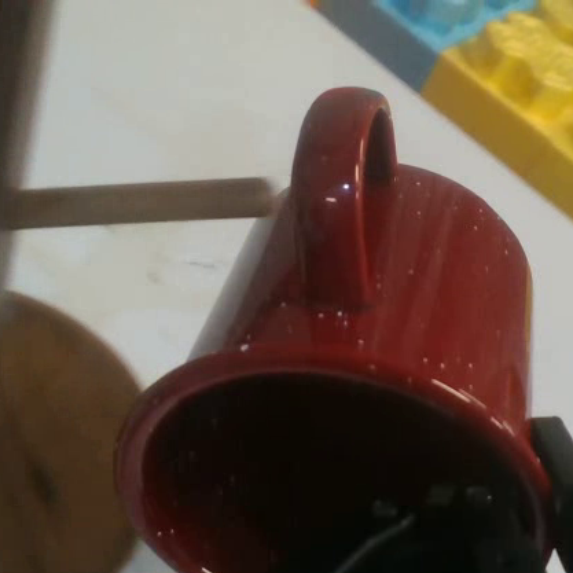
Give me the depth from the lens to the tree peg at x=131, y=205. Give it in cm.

approximately 20cm

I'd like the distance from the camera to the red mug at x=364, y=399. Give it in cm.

approximately 21cm

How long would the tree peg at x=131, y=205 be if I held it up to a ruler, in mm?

approximately 60mm

